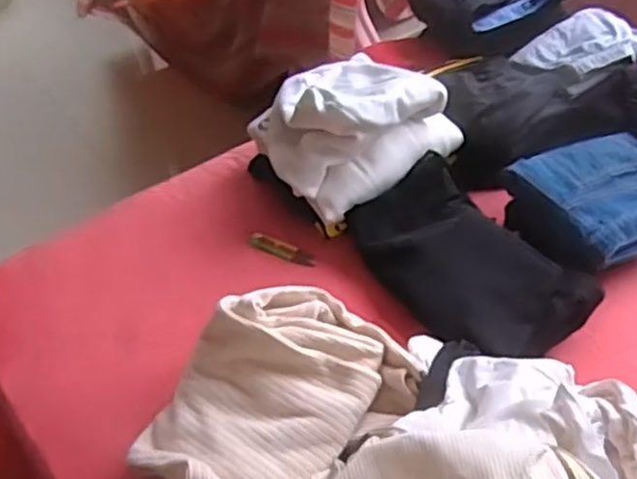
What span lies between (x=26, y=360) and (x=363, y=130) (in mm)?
580

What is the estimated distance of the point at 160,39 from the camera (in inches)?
99.80

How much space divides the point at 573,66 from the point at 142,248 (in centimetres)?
79.1

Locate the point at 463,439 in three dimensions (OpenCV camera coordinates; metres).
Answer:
(0.115, 0.159, 0.561)

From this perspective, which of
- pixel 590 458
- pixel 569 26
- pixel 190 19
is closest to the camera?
pixel 590 458

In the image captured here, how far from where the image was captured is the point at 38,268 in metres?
1.190

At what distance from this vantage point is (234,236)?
1207mm

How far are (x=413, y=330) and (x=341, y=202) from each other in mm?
222

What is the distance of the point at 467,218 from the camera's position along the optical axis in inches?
40.29

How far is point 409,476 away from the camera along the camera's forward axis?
21.83 inches

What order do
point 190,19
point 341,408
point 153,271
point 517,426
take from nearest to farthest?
point 517,426
point 341,408
point 153,271
point 190,19

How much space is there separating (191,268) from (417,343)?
1.349 ft

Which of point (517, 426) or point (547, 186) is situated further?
point (547, 186)

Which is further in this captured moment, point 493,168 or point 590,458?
point 493,168

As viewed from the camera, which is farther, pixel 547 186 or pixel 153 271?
pixel 153 271

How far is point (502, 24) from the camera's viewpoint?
1.322 metres

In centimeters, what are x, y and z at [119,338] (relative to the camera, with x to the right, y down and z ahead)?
(-29.1, 14.7, 109.2)

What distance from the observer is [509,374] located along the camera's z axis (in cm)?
74.8

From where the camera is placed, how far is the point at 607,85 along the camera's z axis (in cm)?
121.4

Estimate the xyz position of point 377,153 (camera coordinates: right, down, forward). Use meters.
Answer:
(0.094, -0.134, 1.125)

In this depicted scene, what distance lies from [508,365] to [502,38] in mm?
769

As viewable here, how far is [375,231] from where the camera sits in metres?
1.083

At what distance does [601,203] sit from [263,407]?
57.5cm
